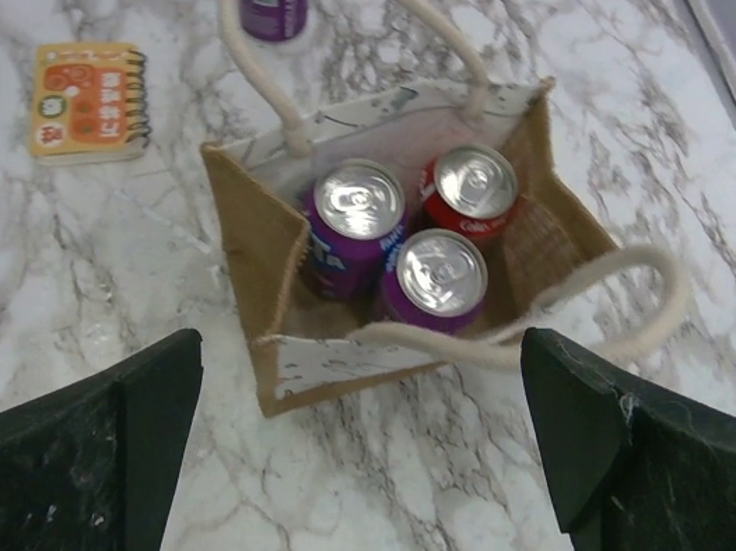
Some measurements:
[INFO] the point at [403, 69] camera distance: 51.3 cm
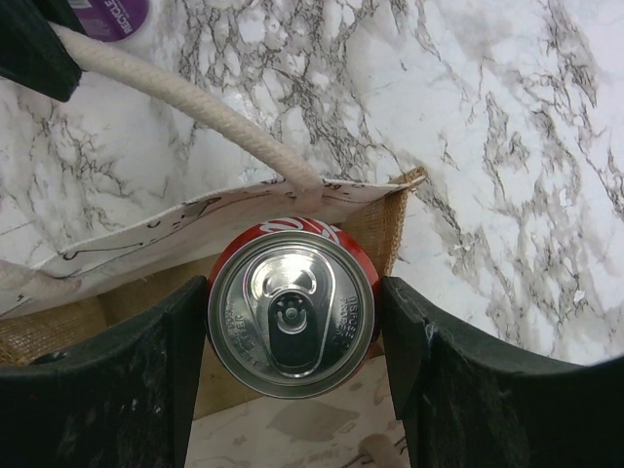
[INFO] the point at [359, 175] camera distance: 31.5 cm
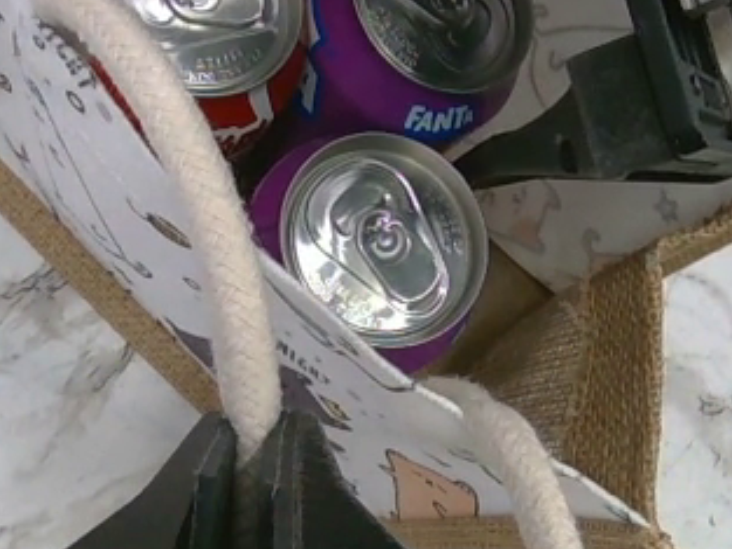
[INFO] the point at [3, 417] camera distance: 28.9 cm
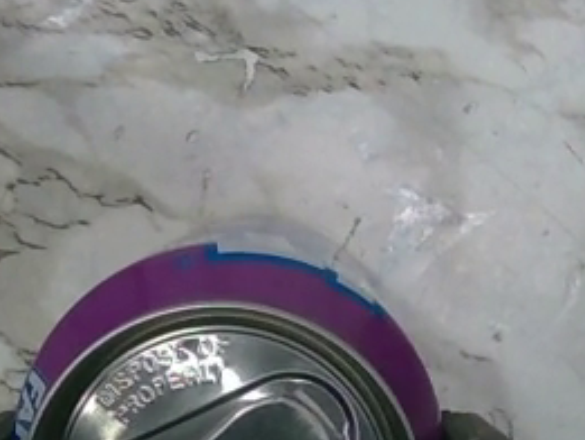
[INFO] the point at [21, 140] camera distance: 22.6 cm
